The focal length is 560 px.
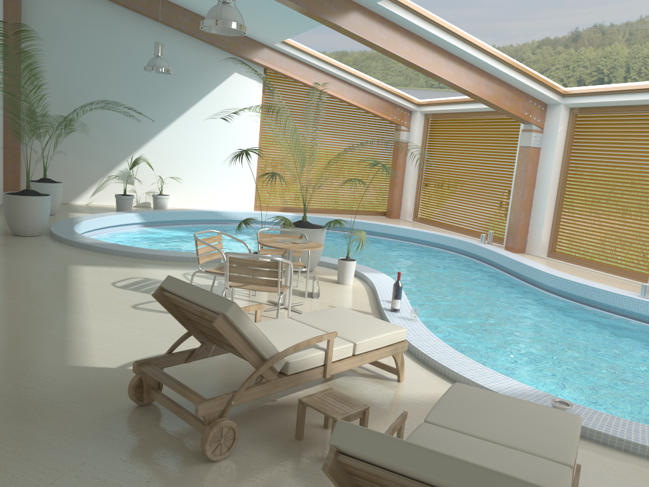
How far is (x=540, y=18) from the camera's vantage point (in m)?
18.5

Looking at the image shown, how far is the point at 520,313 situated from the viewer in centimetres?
783

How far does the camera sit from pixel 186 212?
13.0m

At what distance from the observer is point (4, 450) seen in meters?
2.98

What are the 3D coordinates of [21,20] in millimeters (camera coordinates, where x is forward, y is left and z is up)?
(11880, 6410, 4709)

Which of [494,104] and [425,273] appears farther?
[494,104]

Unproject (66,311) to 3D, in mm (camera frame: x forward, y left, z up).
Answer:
(5324, 2447, -645)

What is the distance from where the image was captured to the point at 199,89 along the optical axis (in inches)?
536

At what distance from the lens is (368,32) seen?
9.46m

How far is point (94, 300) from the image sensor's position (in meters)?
5.77

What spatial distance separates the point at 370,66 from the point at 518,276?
1288 cm

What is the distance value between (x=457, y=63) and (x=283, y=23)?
148 inches

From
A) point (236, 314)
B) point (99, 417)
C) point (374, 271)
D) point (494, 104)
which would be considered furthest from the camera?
point (494, 104)

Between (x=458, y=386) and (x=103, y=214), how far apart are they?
9.60m

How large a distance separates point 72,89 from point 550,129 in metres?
10.3

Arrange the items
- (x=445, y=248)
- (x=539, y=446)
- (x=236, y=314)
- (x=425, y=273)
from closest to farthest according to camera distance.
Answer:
1. (x=539, y=446)
2. (x=236, y=314)
3. (x=425, y=273)
4. (x=445, y=248)

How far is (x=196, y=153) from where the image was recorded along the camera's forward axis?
1387 cm

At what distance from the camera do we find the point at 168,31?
13105 millimetres

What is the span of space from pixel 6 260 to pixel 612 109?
10122 millimetres

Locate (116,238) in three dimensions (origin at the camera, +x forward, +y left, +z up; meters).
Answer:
(10.69, 3.96, 0.10)

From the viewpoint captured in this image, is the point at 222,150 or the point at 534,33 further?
the point at 534,33

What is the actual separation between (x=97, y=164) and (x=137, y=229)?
227 cm

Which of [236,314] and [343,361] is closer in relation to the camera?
[236,314]
